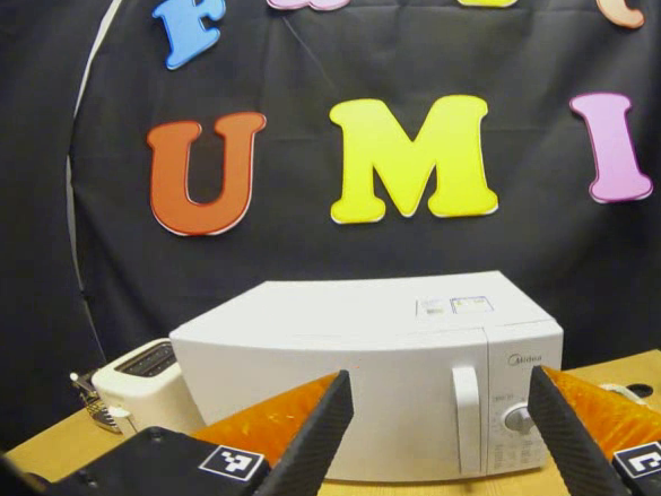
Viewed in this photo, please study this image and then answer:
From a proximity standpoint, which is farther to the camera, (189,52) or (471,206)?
(189,52)

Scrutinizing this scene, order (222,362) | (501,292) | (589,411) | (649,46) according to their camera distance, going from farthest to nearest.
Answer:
(649,46) > (501,292) > (222,362) > (589,411)

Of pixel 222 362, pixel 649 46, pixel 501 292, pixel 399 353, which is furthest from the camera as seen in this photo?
pixel 649 46

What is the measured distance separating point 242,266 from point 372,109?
1.534 feet

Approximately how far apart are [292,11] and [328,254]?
0.687 metres

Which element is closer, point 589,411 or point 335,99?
point 589,411

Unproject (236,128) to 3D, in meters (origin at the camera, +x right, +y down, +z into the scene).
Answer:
(-0.226, -0.291, 0.759)

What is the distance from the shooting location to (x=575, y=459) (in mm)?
69

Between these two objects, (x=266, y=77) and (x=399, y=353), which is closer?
(x=399, y=353)

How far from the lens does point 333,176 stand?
0.739 metres

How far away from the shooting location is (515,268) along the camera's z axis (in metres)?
0.656

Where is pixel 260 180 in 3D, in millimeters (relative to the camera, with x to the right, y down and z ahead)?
(-156, -158, 756)

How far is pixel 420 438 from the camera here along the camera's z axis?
1.005ft

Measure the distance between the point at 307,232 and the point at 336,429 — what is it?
0.632 m

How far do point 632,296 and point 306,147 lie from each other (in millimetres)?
821

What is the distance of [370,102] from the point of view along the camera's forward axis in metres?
0.721

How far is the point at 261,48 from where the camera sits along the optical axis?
0.748 m

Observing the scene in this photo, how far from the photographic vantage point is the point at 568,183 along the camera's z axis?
62.0 centimetres

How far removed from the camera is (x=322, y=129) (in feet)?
2.430

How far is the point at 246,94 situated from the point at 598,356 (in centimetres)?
106.1

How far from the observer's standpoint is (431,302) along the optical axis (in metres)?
0.390

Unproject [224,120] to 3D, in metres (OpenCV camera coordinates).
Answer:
(-0.262, -0.315, 0.762)

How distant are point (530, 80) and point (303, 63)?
53.1 centimetres
